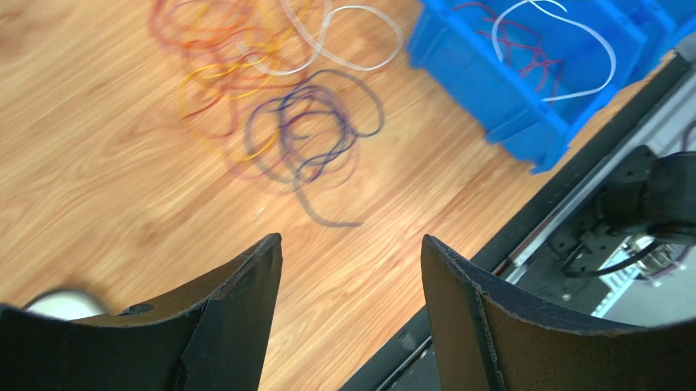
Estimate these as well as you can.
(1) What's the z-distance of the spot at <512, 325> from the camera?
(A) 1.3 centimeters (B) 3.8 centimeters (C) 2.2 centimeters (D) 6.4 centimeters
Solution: (D)
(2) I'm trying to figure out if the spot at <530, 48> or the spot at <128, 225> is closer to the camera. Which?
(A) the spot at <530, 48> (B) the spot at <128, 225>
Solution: (B)
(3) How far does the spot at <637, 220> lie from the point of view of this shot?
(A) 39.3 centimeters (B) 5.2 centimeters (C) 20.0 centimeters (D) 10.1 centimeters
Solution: (A)
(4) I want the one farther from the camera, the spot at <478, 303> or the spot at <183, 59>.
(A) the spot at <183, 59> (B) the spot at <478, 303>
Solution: (A)
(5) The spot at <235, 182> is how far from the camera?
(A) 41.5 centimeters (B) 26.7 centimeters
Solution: (A)
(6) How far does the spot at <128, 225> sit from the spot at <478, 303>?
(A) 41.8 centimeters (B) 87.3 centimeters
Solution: (A)
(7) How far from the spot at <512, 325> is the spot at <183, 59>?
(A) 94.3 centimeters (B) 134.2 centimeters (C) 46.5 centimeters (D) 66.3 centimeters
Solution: (C)
